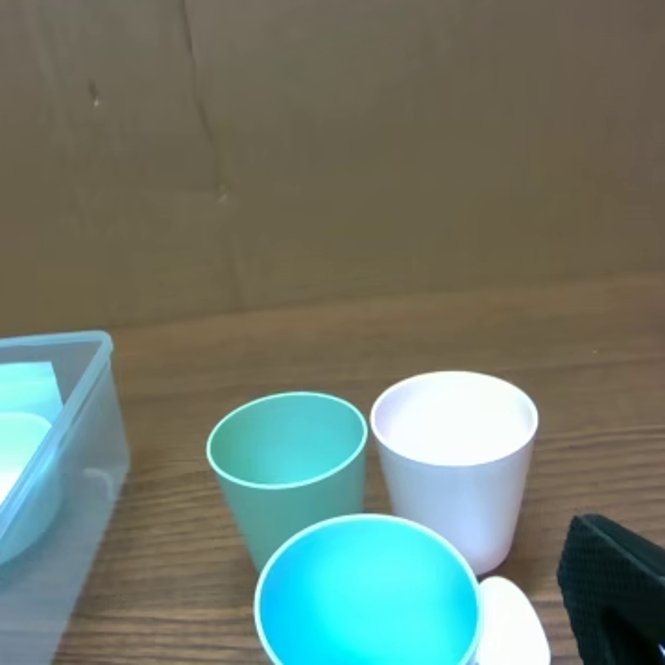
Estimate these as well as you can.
vertical gripper-frame offset to the teal bowl at (x=366, y=599), in inches? Leave out the unit. Count up as positive.
-5.1

Would lining up on the teal bowl at (x=366, y=599) mean heading right?
yes

What is the forward (approach-axis) distance from the jaw tips to the teal bowl at (x=366, y=599), in inches? Leave out the unit.
4.1

How far off is the teal cup at (x=287, y=442) from whoever took this picture, in inches? Leave out the unit.
13.1

